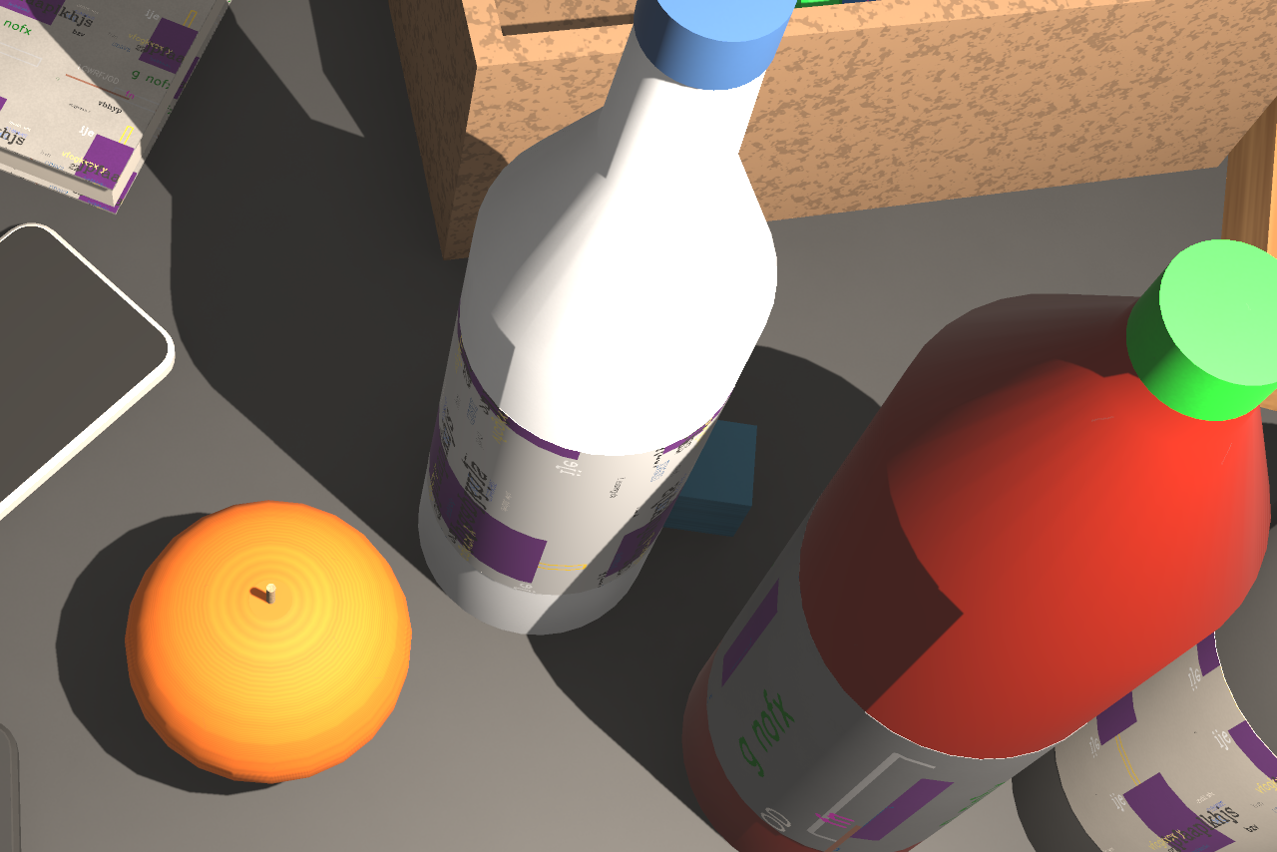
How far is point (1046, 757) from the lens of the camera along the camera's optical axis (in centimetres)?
63.0

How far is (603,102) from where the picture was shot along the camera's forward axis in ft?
2.052

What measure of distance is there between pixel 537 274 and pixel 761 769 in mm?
177

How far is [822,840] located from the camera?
23.11 inches

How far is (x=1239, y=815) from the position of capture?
0.541m

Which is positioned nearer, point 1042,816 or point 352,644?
point 352,644

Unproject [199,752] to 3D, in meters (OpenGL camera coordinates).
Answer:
(-0.124, -0.092, -0.570)

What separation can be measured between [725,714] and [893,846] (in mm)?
63

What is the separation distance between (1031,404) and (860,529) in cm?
6.3

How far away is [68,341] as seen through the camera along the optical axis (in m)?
0.655

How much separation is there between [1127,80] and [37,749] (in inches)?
16.41

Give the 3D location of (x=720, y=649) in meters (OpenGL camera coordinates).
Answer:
(0.025, -0.067, -0.605)

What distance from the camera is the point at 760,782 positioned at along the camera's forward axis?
0.579m

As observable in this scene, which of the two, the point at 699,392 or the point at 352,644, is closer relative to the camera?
the point at 699,392

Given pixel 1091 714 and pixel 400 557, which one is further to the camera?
pixel 400 557

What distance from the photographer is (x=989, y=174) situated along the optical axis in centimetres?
73.3

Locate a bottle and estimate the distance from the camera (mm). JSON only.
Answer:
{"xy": [997, 560], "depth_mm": 416}

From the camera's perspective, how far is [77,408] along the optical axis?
646 millimetres
